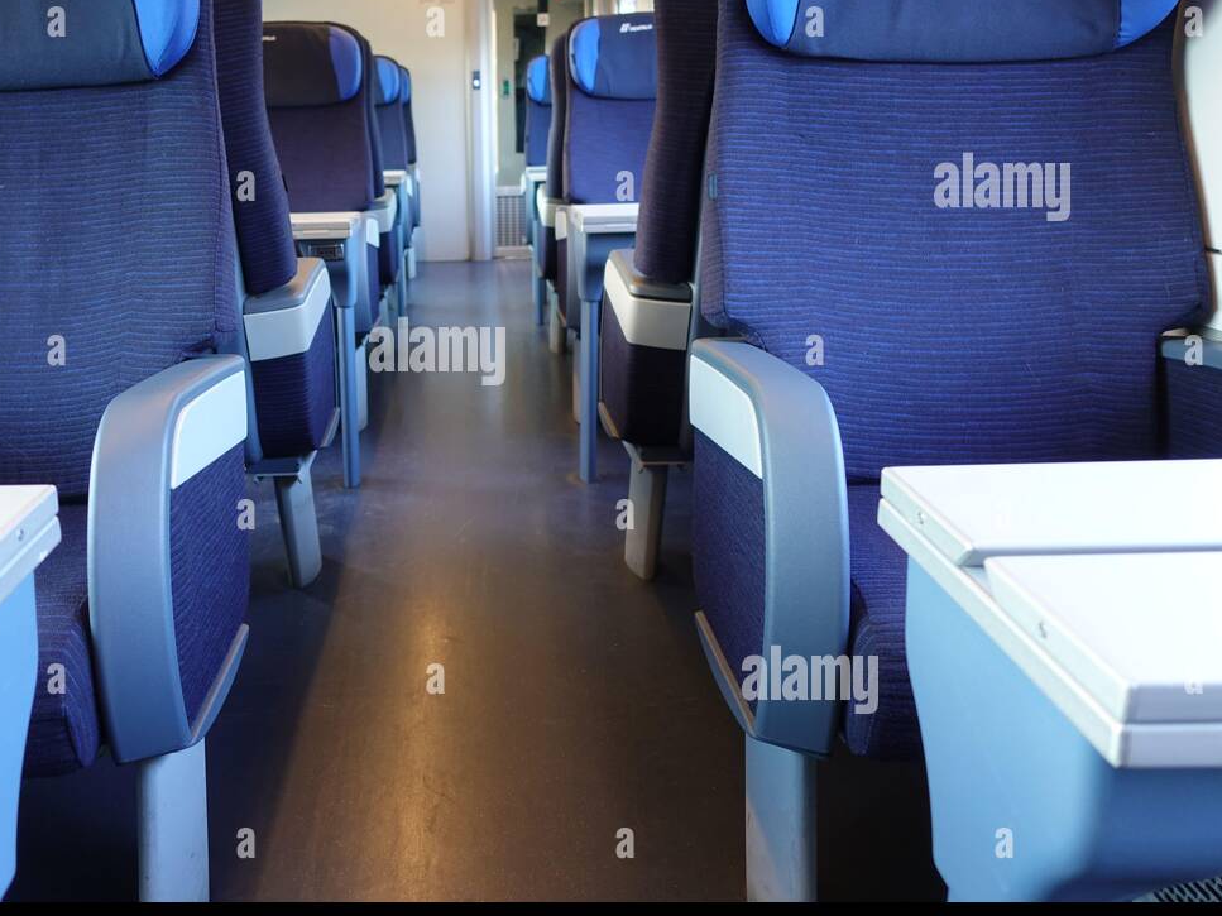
(1) What distance separates the gray armrest at pixel (791, 521) from the spot at (837, 626)? Tell me briefly.
Solution: Somewhere around 0.09 metres.
(2) I'm trying to figure out if the train seat at pixel (928, 236) or the gray armrest at pixel (791, 521) is closer to the camera. Which? Tell me briefly.
Solution: Closer: the gray armrest
(3) the depth at the seat cushion at pixel (880, 633)? Tell me briefly.
Solution: Estimated at 1.00 metres.
(4) Which sits closer to the camera, the spot at (886, 252) or the spot at (837, 626), in this frame? Answer in a sentence.
Solution: It's the spot at (837, 626).
